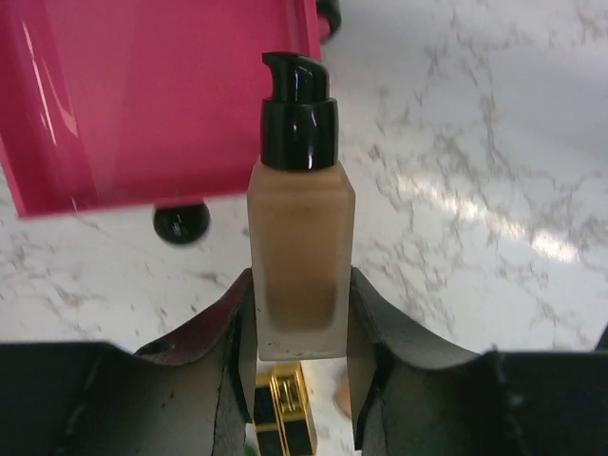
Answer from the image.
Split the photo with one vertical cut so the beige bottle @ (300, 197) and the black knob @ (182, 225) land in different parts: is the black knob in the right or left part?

Left

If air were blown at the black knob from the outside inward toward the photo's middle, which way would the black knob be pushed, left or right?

Right

